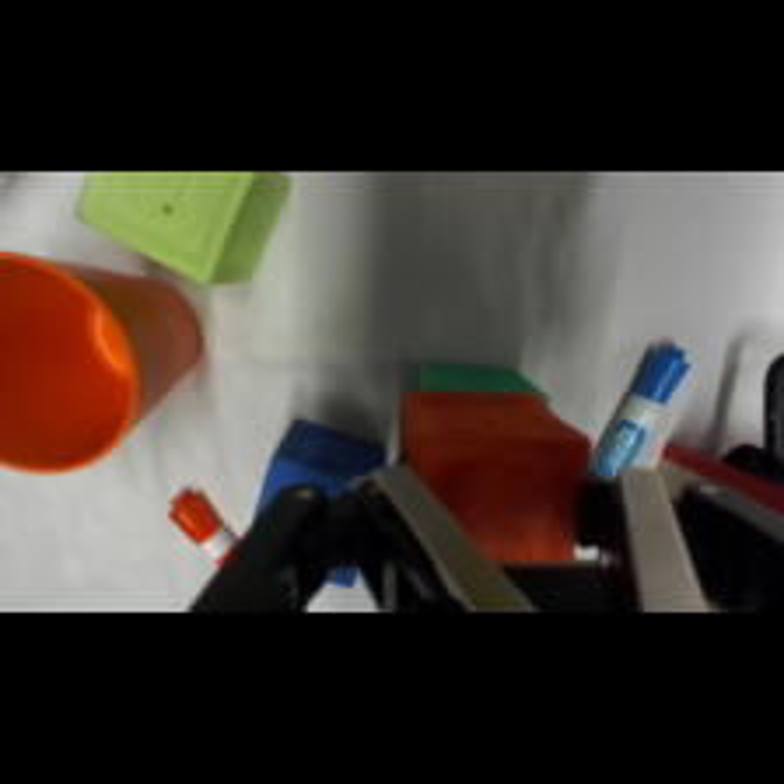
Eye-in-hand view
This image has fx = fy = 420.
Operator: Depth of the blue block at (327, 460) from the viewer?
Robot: ~20.4 cm
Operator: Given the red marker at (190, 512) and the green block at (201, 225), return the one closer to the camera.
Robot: the green block
